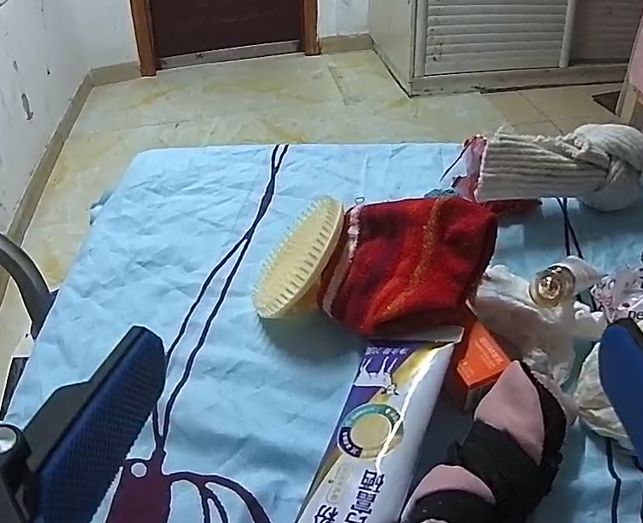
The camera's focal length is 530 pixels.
Q: Is the surface at 256,466 at less than 0.1 m from the camera?
A: no
Q: Which sits further from the lens, the surface at 319,74 or the milk carton at pixel 376,463? Use a full sentence.
A: Ranking the milk carton at pixel 376,463 and the surface at 319,74 by depth, the farther comes out as the surface at 319,74.
Q: Report the depth value at the surface at 542,68. A rough figure will do. Use a full sentence.
A: The image puts the surface at 542,68 at a depth of 2.1 m.
Q: For the surface at 266,219 and the surface at 157,86, which is farther from the camera? Use a full sentence.
A: Of the surface at 266,219 and the surface at 157,86, the more remote from the camera is the surface at 157,86.
Q: Checking: how far is the surface at 600,18 from my camera right now? A rough figure will do. Use a full sentence.
A: The camera sees the surface at 600,18 at a depth of 2.0 m.
